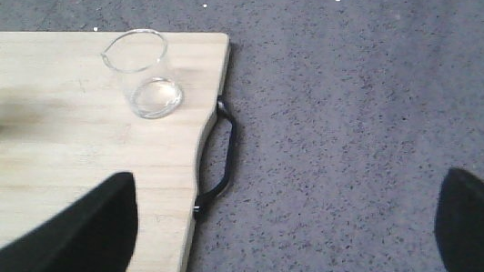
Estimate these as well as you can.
gripper to the wooden board near (71, 131): go left or go right?
Options: right | left
-> left
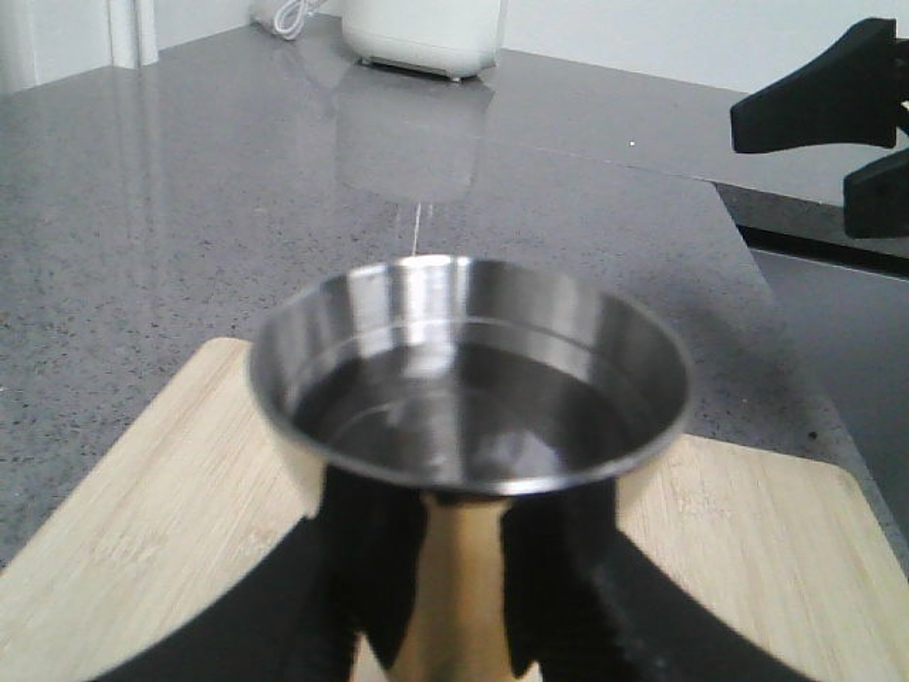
gripper to the wooden board near (771, 536): go left or go right?
Options: left | right
-> right
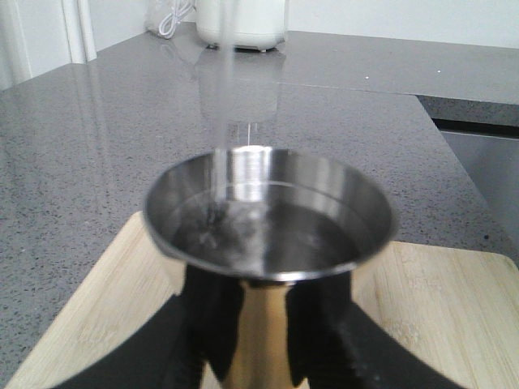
gripper to the wooden board near (446, 301): go left or go right?
Options: right | left
-> right
